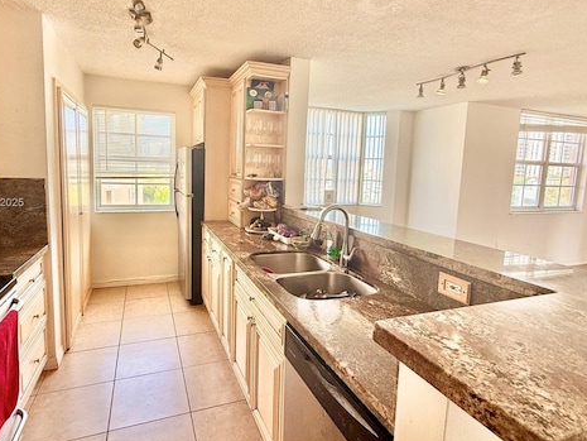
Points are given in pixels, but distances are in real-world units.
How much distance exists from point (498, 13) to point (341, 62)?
1251mm

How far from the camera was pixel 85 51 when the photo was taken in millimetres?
2575

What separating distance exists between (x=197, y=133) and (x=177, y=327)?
1989 mm

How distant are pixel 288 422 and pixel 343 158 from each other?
472 centimetres

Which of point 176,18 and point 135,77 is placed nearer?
point 176,18

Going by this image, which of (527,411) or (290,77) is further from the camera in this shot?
(290,77)

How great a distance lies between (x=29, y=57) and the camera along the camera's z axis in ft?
6.34

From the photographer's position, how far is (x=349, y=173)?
5.71 metres

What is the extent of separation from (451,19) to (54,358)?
3.53 metres

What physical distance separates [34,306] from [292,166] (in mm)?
2149

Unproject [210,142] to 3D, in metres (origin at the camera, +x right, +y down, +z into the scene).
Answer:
(-0.84, -0.78, 3.20)

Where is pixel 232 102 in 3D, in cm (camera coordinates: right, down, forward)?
(-61, -116, 317)

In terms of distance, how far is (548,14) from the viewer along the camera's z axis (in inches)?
81.3

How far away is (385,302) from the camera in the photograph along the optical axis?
4.97 feet

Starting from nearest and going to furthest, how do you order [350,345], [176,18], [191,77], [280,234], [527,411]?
1. [527,411]
2. [350,345]
3. [176,18]
4. [280,234]
5. [191,77]

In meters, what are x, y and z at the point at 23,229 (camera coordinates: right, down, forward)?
(-1.84, 0.06, 2.11)

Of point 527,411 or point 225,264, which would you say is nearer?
point 527,411

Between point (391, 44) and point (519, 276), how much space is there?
6.80 feet

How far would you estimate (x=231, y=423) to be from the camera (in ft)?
6.48

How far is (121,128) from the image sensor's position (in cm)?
351

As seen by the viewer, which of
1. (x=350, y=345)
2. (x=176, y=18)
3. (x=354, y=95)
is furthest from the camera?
(x=354, y=95)

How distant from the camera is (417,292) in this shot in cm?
157

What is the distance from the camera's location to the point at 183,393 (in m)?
2.18
